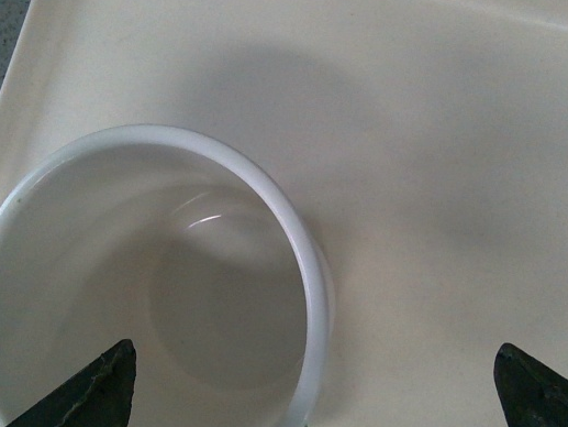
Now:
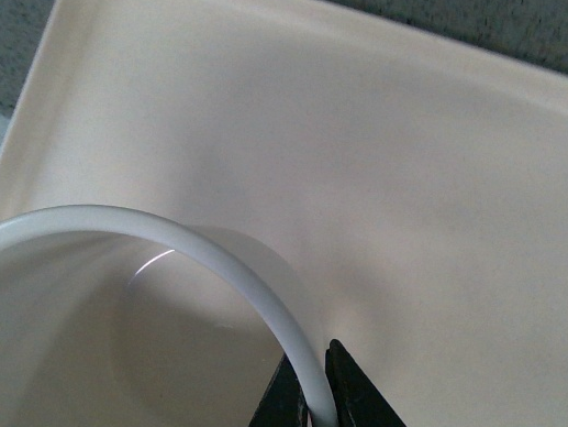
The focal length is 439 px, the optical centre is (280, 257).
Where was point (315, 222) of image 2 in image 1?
[313, 165]
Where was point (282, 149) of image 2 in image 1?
[275, 93]
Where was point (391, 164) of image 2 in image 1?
[389, 99]
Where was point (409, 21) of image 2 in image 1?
out of view
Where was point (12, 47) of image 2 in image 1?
[3, 21]
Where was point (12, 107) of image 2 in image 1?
[4, 78]
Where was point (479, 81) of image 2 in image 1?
[475, 7]
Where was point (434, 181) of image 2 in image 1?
[435, 112]
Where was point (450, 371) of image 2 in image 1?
[466, 310]
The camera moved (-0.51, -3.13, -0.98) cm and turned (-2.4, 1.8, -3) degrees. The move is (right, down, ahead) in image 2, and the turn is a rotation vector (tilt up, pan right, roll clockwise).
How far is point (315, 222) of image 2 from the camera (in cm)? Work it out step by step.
Same point in image 1: (313, 165)
Lens distortion: small
With the camera's turn undone = (313, 165) rotated by (2.4, -1.8, 3) degrees = (305, 147)
Disparity in y = 147 - 222 = -75 px
Pixels from centre = 147 - 257 = -110 px
Depth = (focal length * move down - pixels from centre * move ahead) / disparity = (439 * (-3.13) - (-110) * (-0.98)) / (-75) = (-1374.07 - 107.8) / (-75) = -1481.87 / (-75) = 19.8 cm
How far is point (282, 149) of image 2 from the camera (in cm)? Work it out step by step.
Same point in image 1: (275, 93)
Lens distortion: small
With the camera's turn undone = (275, 93) rotated by (2.4, -1.8, 3) degrees = (270, 71)
Disparity in y = 71 - 149 = -78 px
Pixels from centre = 71 - 257 = -186 px
Depth = (focal length * move down - pixels from centre * move ahead) / disparity = (439 * (-3.13) - (-186) * (-0.98)) / (-78) = (-1374.07 - 182.28) / (-78) = -1556.35 / (-78) = 20.0 cm
